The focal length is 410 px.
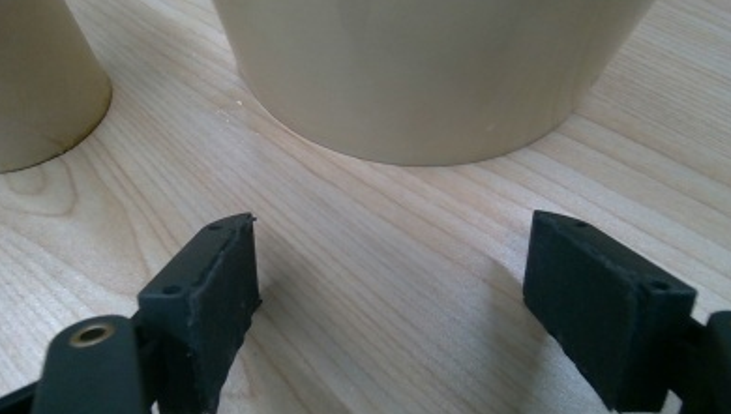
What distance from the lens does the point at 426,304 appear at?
0.341ft

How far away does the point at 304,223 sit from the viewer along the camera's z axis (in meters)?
0.114

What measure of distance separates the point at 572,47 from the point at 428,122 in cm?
3.7

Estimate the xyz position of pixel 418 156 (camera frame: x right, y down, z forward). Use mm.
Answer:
(16, -15, 121)

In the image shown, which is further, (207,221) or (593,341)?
(207,221)

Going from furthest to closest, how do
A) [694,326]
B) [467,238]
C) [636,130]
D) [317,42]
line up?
[636,130] > [467,238] > [317,42] > [694,326]

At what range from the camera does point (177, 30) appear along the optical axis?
155 mm

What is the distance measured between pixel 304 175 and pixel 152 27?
95mm

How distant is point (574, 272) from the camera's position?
75mm

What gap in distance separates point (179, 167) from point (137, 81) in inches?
1.72

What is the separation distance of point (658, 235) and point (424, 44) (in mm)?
87

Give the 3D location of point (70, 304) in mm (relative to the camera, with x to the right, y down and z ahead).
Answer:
(-76, 25, 101)

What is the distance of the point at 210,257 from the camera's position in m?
0.070

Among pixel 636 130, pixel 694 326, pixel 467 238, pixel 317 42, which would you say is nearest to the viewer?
pixel 694 326

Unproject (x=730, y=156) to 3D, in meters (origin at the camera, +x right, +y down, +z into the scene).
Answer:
(0.114, -0.016, 0.130)

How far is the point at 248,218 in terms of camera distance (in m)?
0.089

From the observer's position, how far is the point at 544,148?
0.426ft

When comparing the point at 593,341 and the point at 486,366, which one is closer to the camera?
the point at 593,341

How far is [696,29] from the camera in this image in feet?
0.530

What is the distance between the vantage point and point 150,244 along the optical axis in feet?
0.362

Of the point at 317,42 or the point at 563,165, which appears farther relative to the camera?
the point at 563,165

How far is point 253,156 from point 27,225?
0.218 feet
